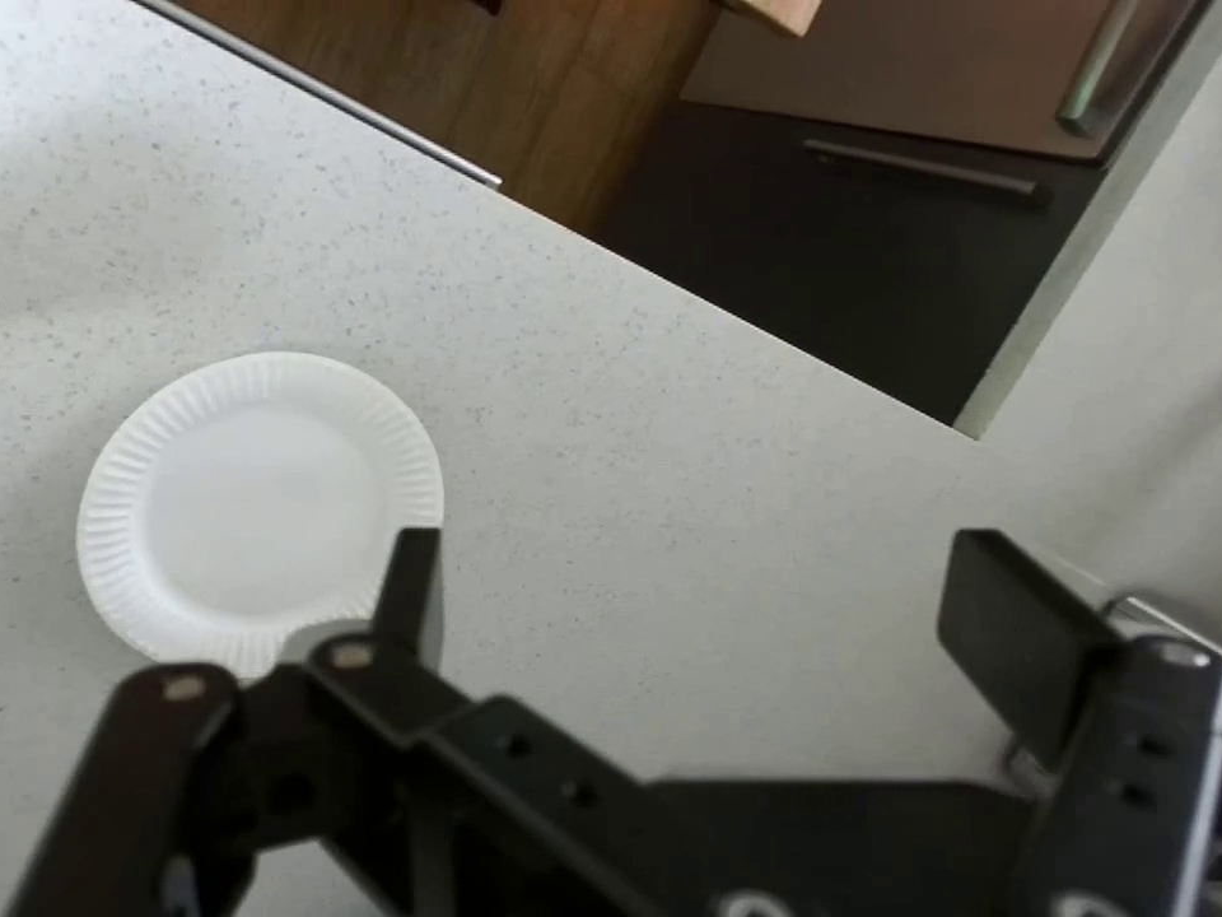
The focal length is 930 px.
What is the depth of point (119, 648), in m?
0.594
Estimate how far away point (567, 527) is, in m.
0.694
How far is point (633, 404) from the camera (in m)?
0.671
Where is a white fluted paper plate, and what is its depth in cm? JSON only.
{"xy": [265, 473], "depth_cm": 58.3}
